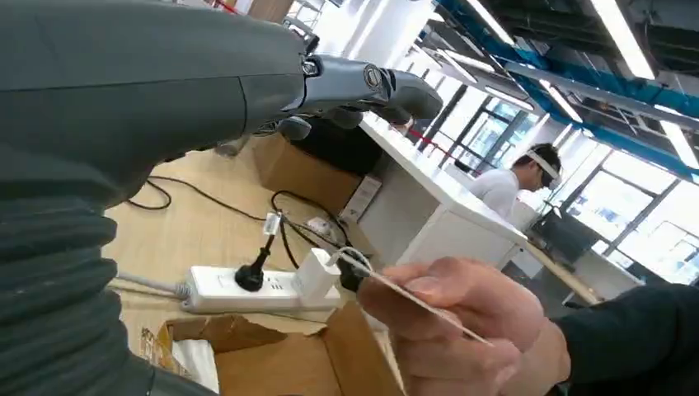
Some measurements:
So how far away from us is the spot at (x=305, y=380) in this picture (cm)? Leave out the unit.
32.1
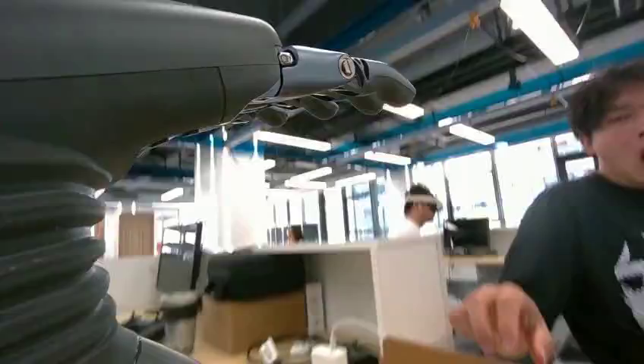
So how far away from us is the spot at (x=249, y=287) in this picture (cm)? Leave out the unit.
78.4
